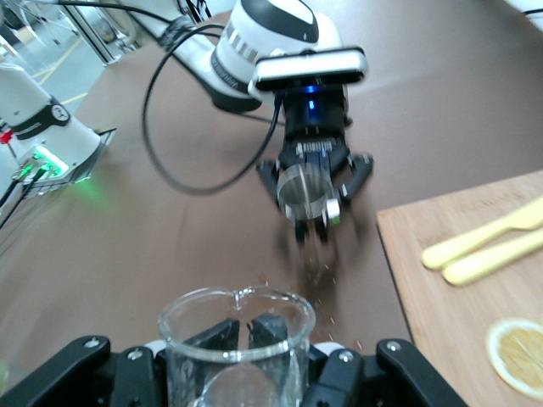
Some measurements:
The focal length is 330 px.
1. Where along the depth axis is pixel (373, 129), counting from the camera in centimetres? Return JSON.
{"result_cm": 52.5}
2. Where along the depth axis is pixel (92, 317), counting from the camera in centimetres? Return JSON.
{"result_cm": 48.5}
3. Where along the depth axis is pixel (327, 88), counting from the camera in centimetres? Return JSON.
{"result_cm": 31.9}
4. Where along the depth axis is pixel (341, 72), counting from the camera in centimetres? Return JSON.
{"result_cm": 29.5}
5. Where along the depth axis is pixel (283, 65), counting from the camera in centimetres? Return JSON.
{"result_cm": 30.8}
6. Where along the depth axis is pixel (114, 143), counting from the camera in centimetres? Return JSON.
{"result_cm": 82.2}
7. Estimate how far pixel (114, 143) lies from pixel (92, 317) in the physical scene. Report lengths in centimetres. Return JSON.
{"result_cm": 48.4}
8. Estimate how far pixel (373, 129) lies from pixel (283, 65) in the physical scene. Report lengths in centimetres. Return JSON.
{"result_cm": 26.5}
